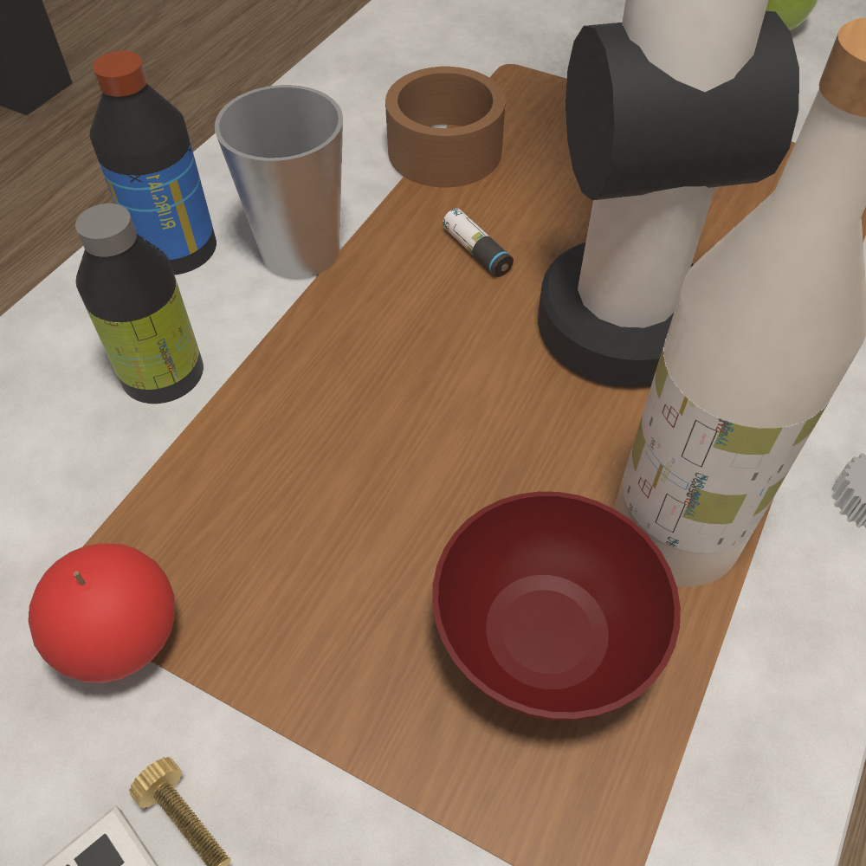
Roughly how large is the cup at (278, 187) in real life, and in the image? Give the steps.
Actual size ≈ 12.9 cm
Endpoints: (278, 85), (278, 274)
Apparent size = 274 − 85 = 189 px
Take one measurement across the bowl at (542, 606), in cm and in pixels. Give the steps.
Actual size ≈ 12.3 cm
Endpoints: (433, 606), (680, 606)
Apparent size = 680 − 433 = 247 px
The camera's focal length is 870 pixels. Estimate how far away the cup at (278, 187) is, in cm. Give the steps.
Distance = focal length × actual size ÷ apparent size = 870 × 12.9 ÷ 189 = 59.4 cm
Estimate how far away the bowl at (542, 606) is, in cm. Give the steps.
Distance = focal length × actual size ÷ apparent size = 870 × 12.3 ÷ 247 = 43.3 cm
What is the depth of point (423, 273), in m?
0.64
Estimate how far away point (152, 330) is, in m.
0.52
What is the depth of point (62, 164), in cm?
223.9
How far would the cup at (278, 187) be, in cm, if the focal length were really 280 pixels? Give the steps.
Distance = focal length × actual size ÷ apparent size = 280 × 12.9 ÷ 189 = 19.1 cm
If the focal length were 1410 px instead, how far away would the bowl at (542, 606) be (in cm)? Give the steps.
Distance = focal length × actual size ÷ apparent size = 1410 × 12.3 ÷ 247 = 70.2 cm
